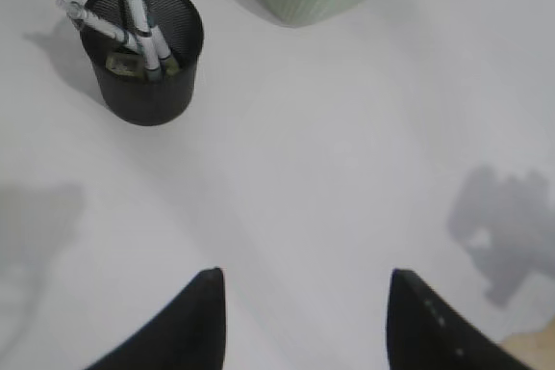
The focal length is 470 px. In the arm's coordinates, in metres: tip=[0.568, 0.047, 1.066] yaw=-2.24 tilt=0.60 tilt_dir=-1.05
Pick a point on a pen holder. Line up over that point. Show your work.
Pen holder: at (143, 102)
Where the gripper would land: (214, 277)
Error right in the image: about -0.062 m
Error up in the image: about 0.130 m
Image right, in the arm's axes = (cos(yaw), sin(yaw)) = (cos(-2.24), sin(-2.24)) = (-0.620, -0.784)
Image up, in the arm's axes = (-sin(yaw), cos(yaw)) = (0.784, -0.620)
Move = error right * image right + error up * image up = -0.062 * (-0.620, -0.784) + 0.130 * (0.784, -0.620) = (0.140, -0.032) m
Target = tip + move = (0.568, 0.047) + (0.140, -0.032) = (0.708, 0.015) m
Distance to move = sqrt(0.140^2 + (-0.032)^2) = 0.144 m
Lined up before the move (within 0.02 m)? 0.144 >= 0.02, so no
